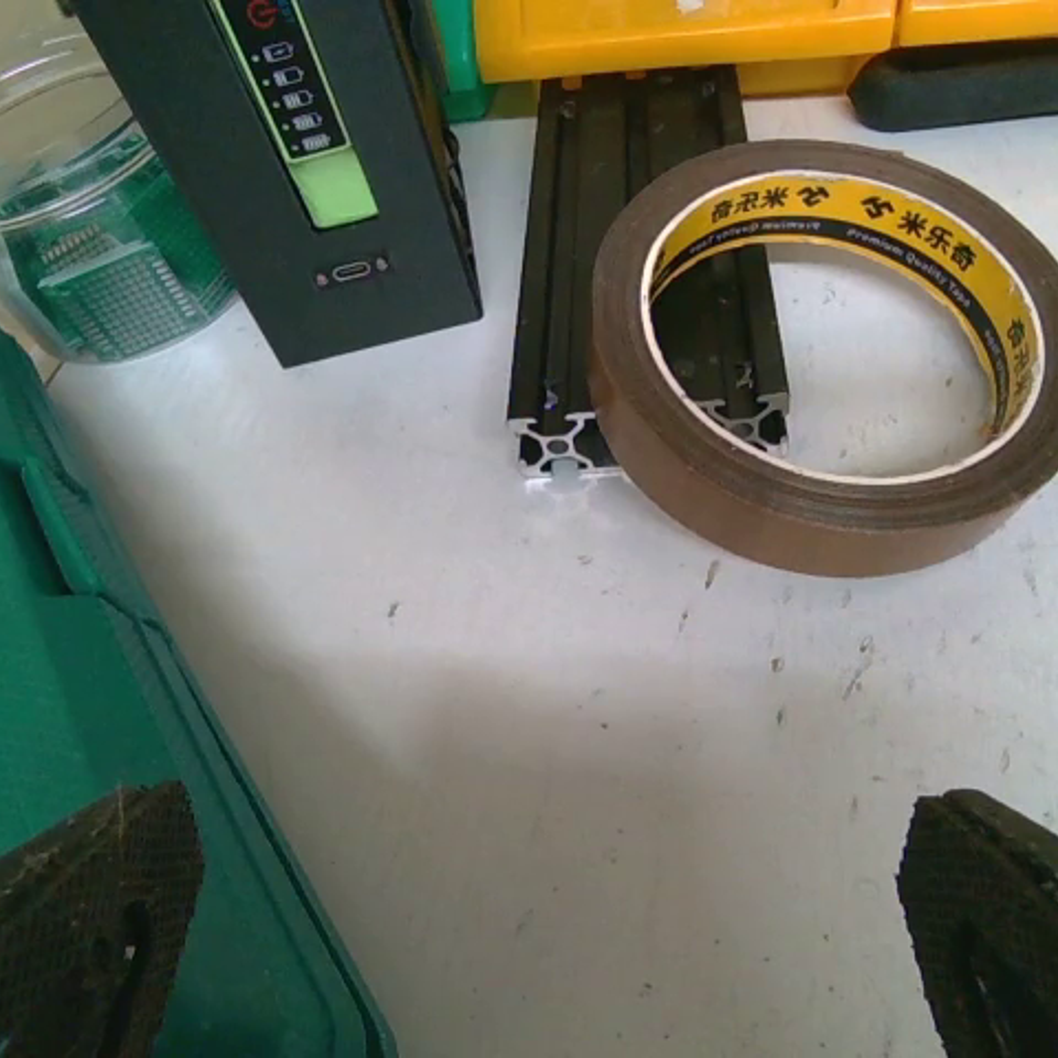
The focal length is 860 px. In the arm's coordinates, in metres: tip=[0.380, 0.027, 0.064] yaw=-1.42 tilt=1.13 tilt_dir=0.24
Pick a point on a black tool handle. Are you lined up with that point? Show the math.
Black tool handle: at (937, 87)
Where the gripper would land if lowered straight down: (624, 959)
Gap right in the picture ≈ 0.101 m
Gap up in the picture ≈ 0.215 m
Picture right, in the arm's axes = (cos(yaw), sin(yaw)) = (cos(-1.42), sin(-1.42)) = (0.150, -0.989)
Picture up, in the arm's axes = (-sin(yaw), cos(yaw)) = (0.989, 0.150)
Move = gap right × picture right + gap up × picture up = 0.101 × (0.150, -0.989) + 0.215 × (0.989, 0.150) = (0.228, -0.068) m
Goal = tip + move = (0.380, 0.027) + (0.228, -0.068) = (0.608, -0.041) m
Distance to move = √(0.228² + (-0.068)²) = 0.238 m
Lined up (within 0.02 m)? 0.238 ≥ 0.02, so no
